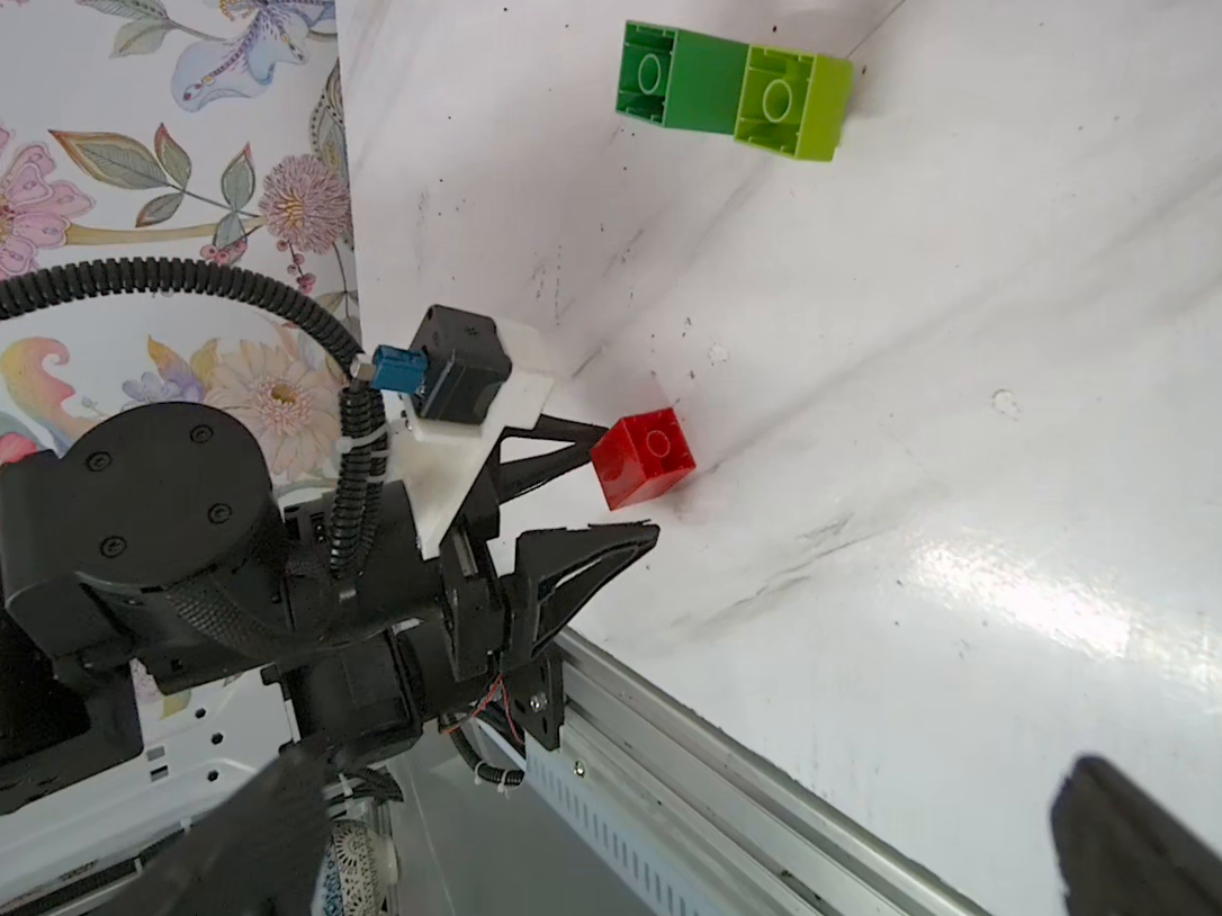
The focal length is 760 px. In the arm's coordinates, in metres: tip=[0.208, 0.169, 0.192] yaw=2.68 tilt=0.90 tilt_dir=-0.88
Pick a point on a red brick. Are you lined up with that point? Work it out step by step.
Red brick: at (643, 456)
Where the gripper would land if lowered straight down: (1183, 510)
Error right in the picture ≈ -0.222 m
Error up in the picture ≈ -0.022 m (as if seen from straight overhead; perspective puts the point's pixel above the landing spot)
Picture right, in the arm's axes = (cos(yaw), sin(yaw)) = (cos(2.68), sin(2.68)) = (-0.895, 0.445)
Picture up, in the arm's axes = (-sin(yaw), cos(yaw)) = (-0.445, -0.895)
Move = error right × picture right + error up × picture up = -0.222 × (-0.895, 0.445) + (-0.022) × (-0.445, -0.895) = (0.208, -0.079) m
New position = tip + move = (0.208, 0.169) + (0.208, -0.079) = (0.416, 0.090) m
Distance to move = √(0.208² + (-0.079)²) = 0.222 m
Lined up (within 0.02 m)? 0.222 ≥ 0.02, so no
